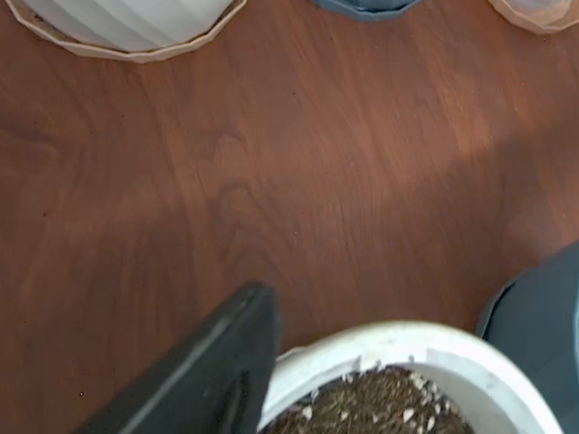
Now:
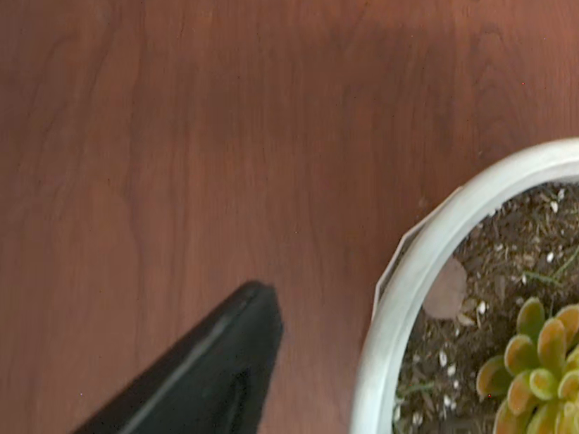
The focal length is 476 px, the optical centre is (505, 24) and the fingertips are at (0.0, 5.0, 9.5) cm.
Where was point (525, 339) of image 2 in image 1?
out of view
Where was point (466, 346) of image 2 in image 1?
out of view
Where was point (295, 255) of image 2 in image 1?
out of view
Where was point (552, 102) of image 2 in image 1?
[324, 241]
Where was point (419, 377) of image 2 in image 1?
out of view
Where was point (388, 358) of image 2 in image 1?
out of view
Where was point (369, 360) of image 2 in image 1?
out of view
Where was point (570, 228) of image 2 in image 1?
[331, 427]
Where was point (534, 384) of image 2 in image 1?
out of view
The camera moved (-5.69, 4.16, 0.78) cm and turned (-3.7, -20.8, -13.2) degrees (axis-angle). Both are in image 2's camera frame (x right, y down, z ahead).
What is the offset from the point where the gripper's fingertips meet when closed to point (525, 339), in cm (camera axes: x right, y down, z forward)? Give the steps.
In image 1: out of view, so can't triangulate
Depth by eye ≈ 18.8 cm
Right of the camera ≈ 0.8 cm
Down from the camera ≈ 11.6 cm
Offset = (right, down, depth) - fingertips = (0.8, 11.6, 18.8) - (0.0, 5.0, 9.5) = (0.8, 6.6, 9.3) cm
Would the fingertips close on that exact spot? no
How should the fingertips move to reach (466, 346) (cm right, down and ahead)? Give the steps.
In image 1: out of view, so can't triangulate
Depth by eye ≈ 18.8 cm
Right of the camera ≈ -1.5 cm
Down from the camera ≈ 11.9 cm
Offset = (right, down, depth) - fingertips = (-1.5, 11.9, 18.8) - (0.0, 5.0, 9.5) = (-1.5, 6.9, 9.3) cm
Would the fingertips close on that exact spot? no
